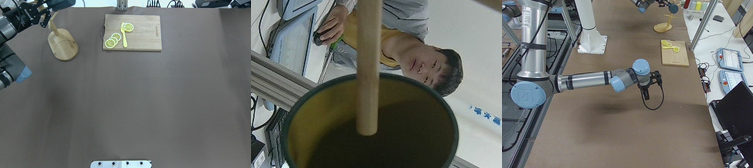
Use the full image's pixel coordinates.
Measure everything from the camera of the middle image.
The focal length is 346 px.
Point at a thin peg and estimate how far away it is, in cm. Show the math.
Position in the image: (368, 35)
Opposite edges: (357, 43), (381, 43)
Apparent size = 381 − 357 = 24 px
Actual size ≈ 1.0 cm
Distance = focal length × actual size / apparent size = 346 × 1.0 / 24 = 14.4 cm
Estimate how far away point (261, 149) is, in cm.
104.0
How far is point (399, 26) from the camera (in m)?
1.448
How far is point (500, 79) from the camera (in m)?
2.627
